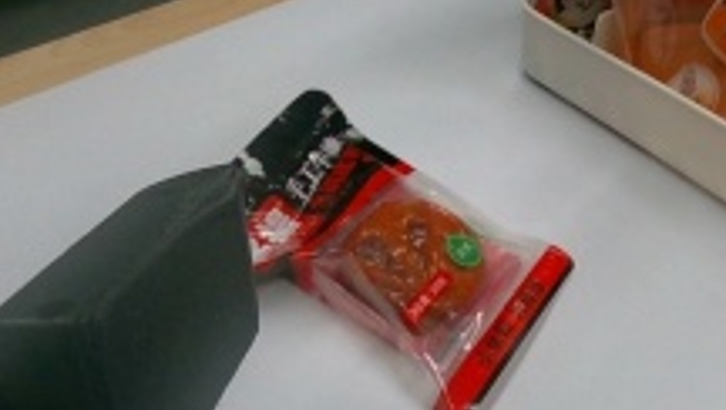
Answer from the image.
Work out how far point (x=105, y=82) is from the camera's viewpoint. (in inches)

17.3

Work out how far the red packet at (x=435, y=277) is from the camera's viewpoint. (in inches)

11.7

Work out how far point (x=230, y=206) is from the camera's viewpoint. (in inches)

3.5

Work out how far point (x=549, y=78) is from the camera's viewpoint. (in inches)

16.7

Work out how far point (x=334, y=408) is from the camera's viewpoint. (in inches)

11.1

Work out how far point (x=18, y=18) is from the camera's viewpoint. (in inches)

70.5

